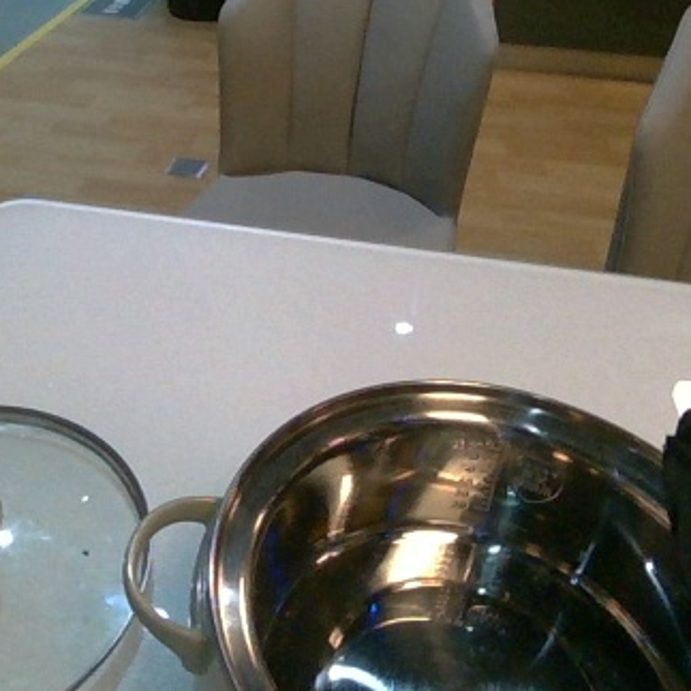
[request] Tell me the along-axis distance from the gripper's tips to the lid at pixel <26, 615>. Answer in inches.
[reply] Approx. 8.8 in
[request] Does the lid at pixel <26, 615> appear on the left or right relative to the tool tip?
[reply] Left
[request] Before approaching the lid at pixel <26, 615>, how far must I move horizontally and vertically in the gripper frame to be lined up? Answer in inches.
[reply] Left by 4.7 in, down by 13.1 in
